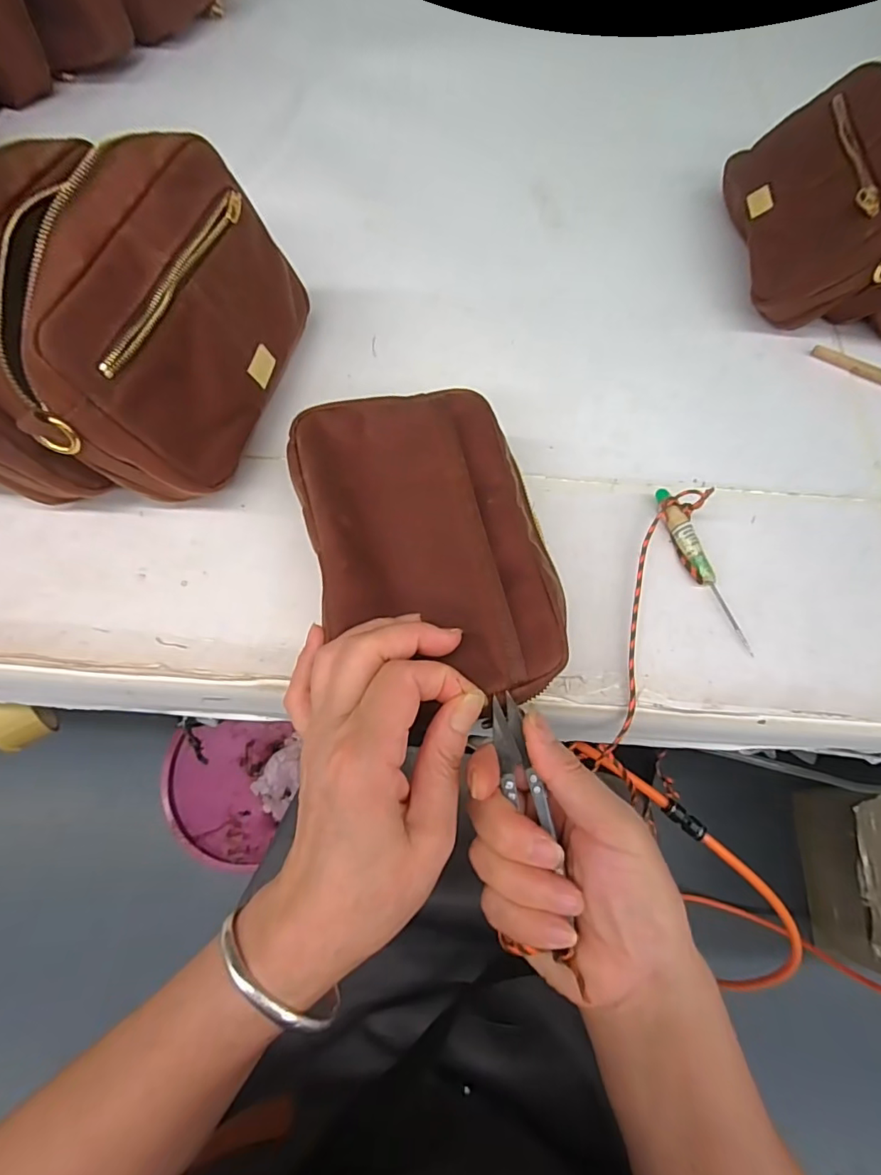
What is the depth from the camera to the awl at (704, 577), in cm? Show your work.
Edge pixels: (708, 490), (751, 655)
Real size across the line of sight ≈ 10.6 cm
Size in the image = sqrt((751 - 708)^2 + (655 - 490)^2) = 171 px
Focal length ≈ 530 px
Depth = focal length * real size / size in the image = 530 * 10.6 / 171 = 32.9 cm
